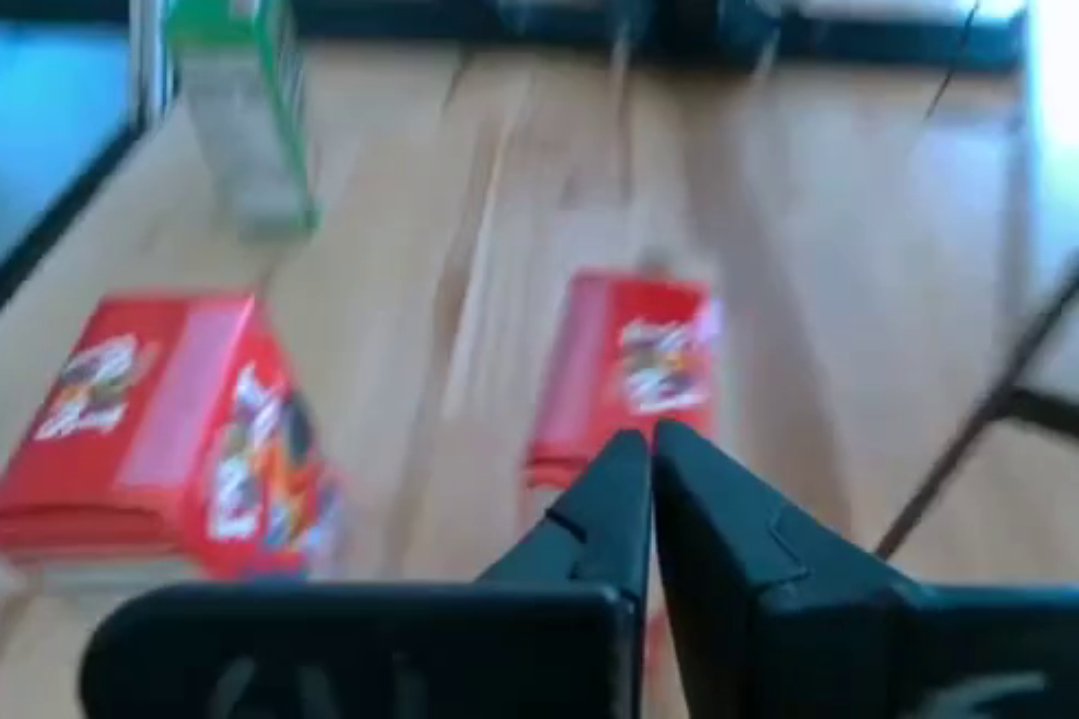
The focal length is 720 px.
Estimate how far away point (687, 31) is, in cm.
52.2
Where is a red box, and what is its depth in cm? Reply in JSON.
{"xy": [167, 481], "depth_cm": 15.5}
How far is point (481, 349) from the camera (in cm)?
34.3
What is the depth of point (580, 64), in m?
0.534
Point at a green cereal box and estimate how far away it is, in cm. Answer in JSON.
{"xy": [231, 38], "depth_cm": 31.5}
